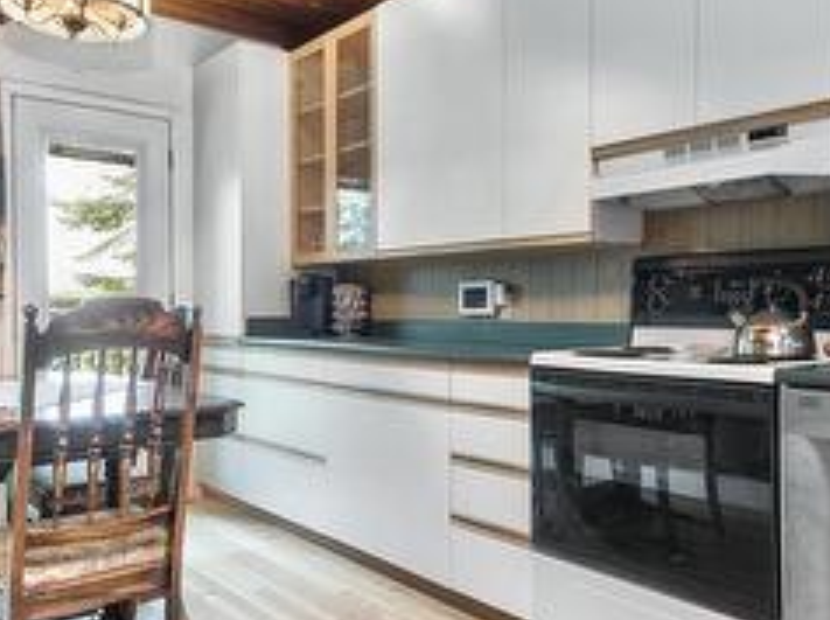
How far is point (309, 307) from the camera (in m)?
4.129
